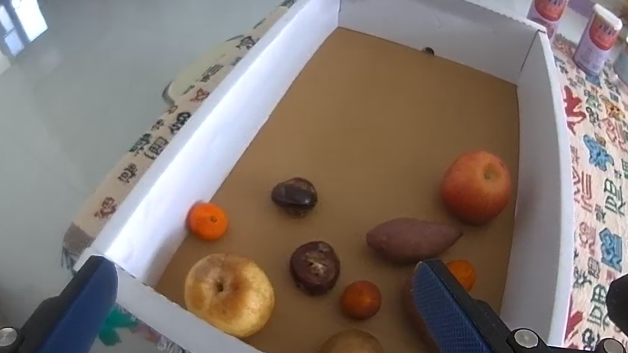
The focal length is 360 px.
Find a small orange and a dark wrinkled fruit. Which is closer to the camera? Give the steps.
Small orange: at (208, 220), depth ≈ 31.2 cm
Dark wrinkled fruit: at (313, 266), depth ≈ 27.9 cm
Depths: 27.9 < 31.2
Closer to the camera: dark wrinkled fruit
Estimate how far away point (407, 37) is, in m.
0.48
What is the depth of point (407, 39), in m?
0.48
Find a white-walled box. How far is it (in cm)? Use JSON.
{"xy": [268, 74], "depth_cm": 36.9}
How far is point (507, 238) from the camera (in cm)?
29.6
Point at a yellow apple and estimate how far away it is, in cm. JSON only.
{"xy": [228, 295], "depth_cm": 24.3}
